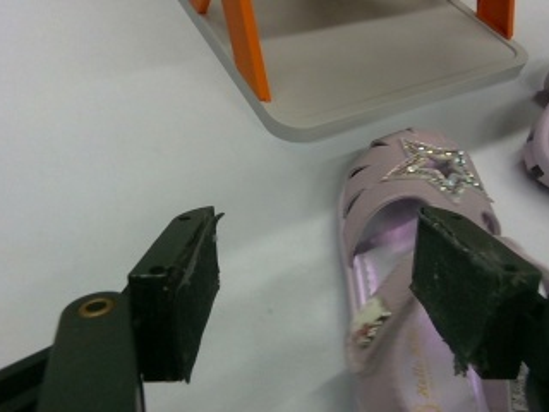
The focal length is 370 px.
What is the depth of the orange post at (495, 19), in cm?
32.4
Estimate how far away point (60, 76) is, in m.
0.239
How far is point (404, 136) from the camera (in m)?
0.187
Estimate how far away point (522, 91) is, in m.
0.300
